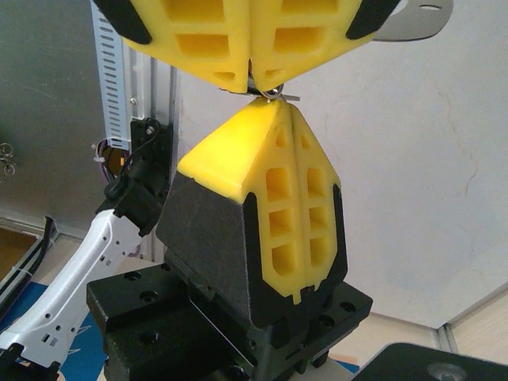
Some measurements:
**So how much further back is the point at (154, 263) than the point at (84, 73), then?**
31.5 cm

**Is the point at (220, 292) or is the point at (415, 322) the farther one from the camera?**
The point at (415, 322)

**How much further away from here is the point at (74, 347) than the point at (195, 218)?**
51.6 cm

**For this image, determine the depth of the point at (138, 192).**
47.4 cm

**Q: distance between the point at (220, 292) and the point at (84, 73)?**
49.8 cm

